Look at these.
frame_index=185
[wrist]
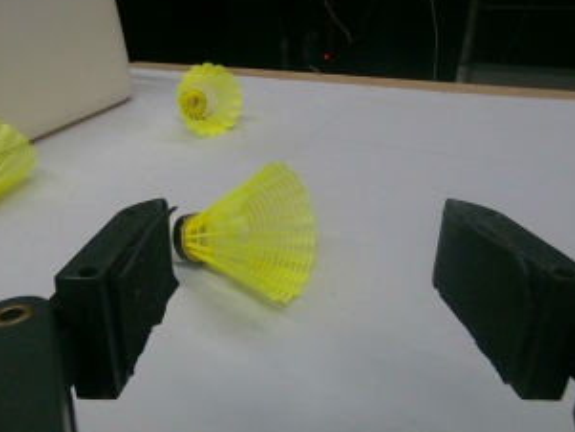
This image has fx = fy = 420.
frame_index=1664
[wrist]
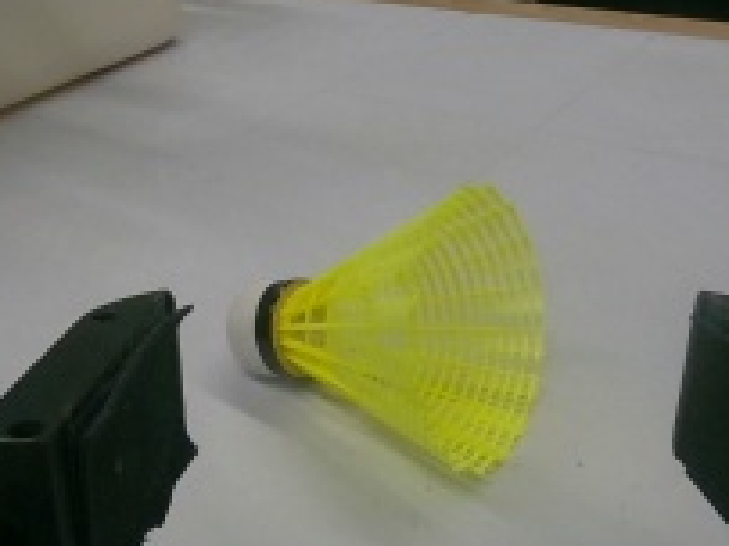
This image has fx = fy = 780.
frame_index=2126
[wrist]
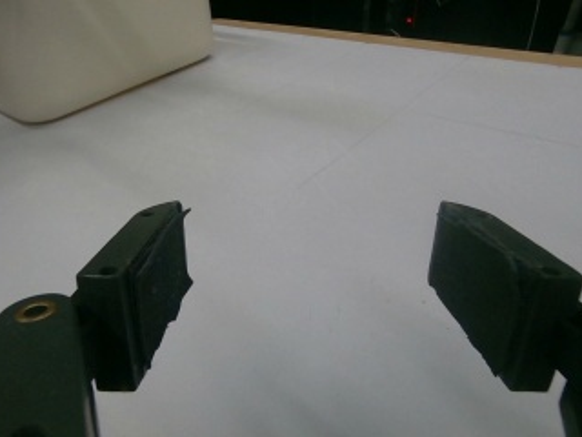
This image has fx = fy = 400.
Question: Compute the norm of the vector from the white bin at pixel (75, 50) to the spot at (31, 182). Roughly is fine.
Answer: ~14 centimetres

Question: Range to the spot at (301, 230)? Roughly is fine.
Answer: ~21 centimetres

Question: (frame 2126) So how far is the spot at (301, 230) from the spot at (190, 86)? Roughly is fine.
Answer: ~26 centimetres

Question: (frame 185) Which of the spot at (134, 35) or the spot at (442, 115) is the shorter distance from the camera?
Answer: The spot at (442, 115)

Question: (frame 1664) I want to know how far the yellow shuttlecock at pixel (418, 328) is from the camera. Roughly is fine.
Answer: ~19 centimetres

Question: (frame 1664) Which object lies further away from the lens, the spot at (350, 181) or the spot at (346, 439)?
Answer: The spot at (350, 181)

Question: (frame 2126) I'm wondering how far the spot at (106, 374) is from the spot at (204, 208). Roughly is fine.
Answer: ~17 centimetres

